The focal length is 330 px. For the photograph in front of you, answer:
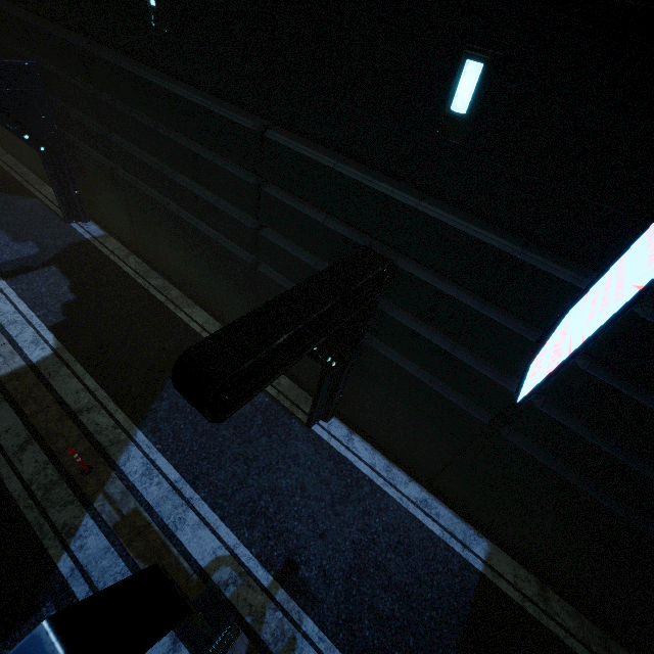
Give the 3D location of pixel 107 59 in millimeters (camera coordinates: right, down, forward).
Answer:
(-4938, -6020, 7367)

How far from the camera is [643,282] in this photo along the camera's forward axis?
240 cm

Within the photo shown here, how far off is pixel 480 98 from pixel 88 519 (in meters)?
9.23

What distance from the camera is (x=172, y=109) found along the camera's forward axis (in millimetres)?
6848

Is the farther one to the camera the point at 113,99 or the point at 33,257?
the point at 33,257

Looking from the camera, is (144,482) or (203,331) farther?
(203,331)

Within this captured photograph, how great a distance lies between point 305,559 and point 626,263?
690 cm

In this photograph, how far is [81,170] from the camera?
1155 cm

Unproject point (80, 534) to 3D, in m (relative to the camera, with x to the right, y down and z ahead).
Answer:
(-4.52, 3.81, 5.98)

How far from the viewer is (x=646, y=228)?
311cm

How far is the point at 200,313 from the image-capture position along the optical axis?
10438mm

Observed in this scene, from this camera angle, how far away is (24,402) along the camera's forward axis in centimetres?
744

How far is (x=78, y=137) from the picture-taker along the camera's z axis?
33.0ft

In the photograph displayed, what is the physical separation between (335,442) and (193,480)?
10.9ft

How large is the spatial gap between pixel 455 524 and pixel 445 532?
1.12 ft

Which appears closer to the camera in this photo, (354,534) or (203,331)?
(354,534)

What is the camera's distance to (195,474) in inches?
278

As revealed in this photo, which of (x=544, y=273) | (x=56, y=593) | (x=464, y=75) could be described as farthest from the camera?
(x=56, y=593)

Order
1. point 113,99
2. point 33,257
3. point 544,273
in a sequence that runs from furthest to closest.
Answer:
point 33,257 > point 113,99 > point 544,273

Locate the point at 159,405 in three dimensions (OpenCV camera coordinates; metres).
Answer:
(-4.10, 1.92, 8.02)

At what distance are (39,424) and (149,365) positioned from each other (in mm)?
2486

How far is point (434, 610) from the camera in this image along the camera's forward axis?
6.19 metres

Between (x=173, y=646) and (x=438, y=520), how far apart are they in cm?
547
